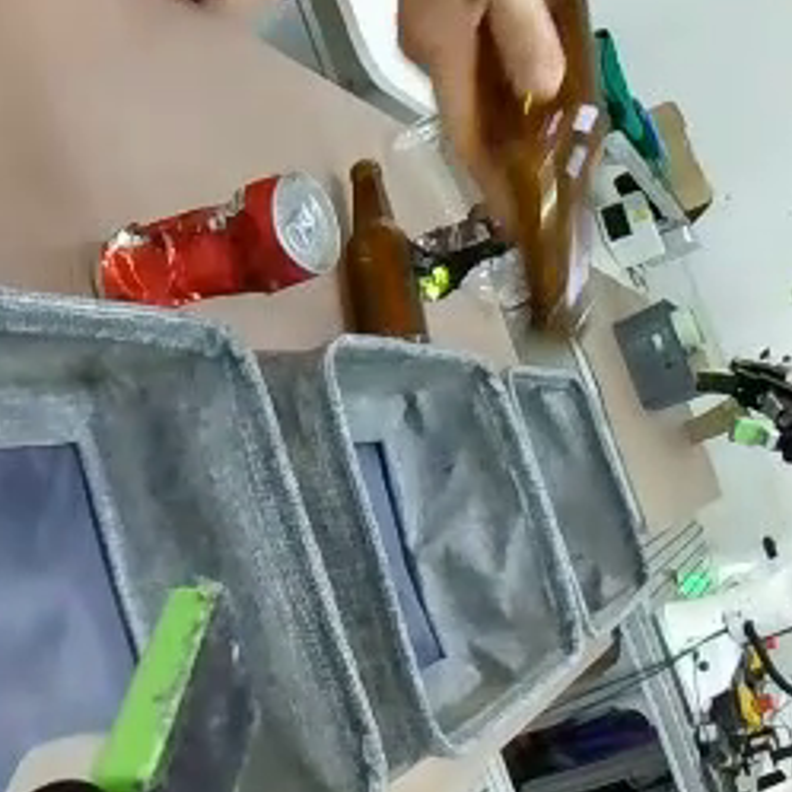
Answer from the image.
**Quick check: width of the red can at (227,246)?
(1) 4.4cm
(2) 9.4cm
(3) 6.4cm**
(1) 4.4cm

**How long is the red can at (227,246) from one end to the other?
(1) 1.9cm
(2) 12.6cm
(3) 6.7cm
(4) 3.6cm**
(2) 12.6cm

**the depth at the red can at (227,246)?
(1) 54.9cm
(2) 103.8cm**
(1) 54.9cm

